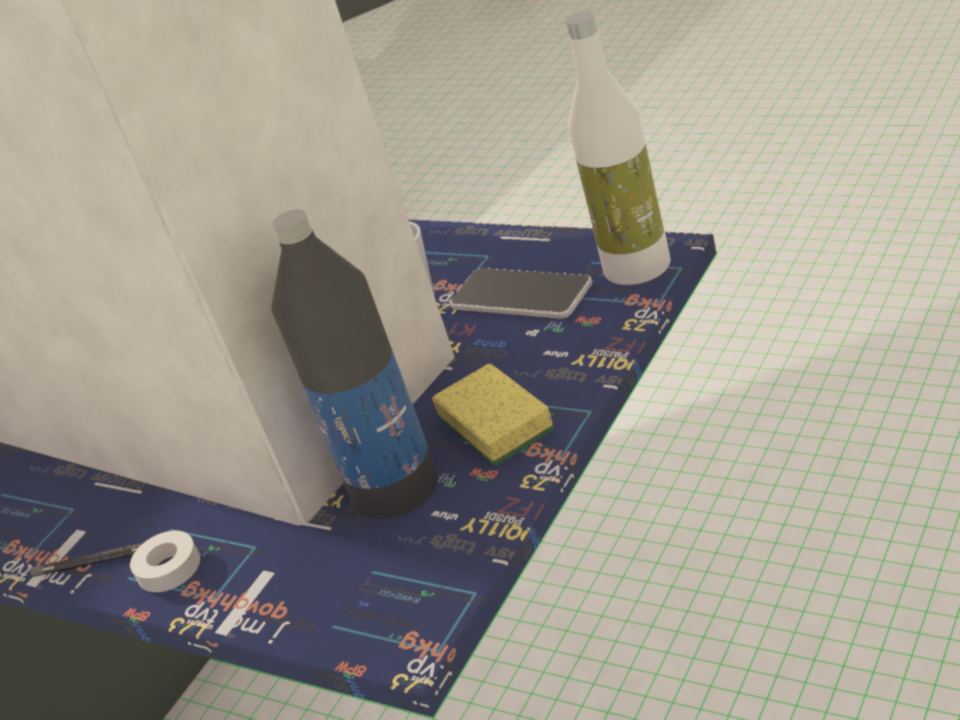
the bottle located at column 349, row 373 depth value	122 cm
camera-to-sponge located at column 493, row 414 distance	135 cm
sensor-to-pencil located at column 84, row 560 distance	137 cm
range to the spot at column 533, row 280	157 cm
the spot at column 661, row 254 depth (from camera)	152 cm
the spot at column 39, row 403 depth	149 cm
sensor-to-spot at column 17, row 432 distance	156 cm
